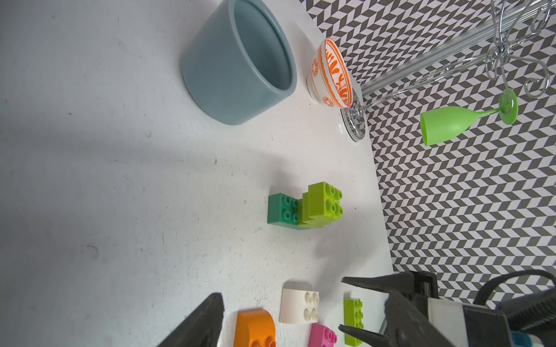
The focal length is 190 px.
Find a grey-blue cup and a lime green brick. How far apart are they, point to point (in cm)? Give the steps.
Grey-blue cup: pixel (238, 64), depth: about 14.1 cm
Lime green brick: pixel (325, 211), depth: about 19.6 cm
Offset in the image plane: about 12.9 cm
Depth offset = 19.6 - 14.1 = 5.5 cm
Distance = sqrt(offset in the image plane^2 + depth offset^2) = sqrt(12.9^2 + 5.5^2) = 14.0 cm
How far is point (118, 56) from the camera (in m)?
0.137
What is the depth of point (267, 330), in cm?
17.6
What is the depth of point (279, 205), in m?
0.218
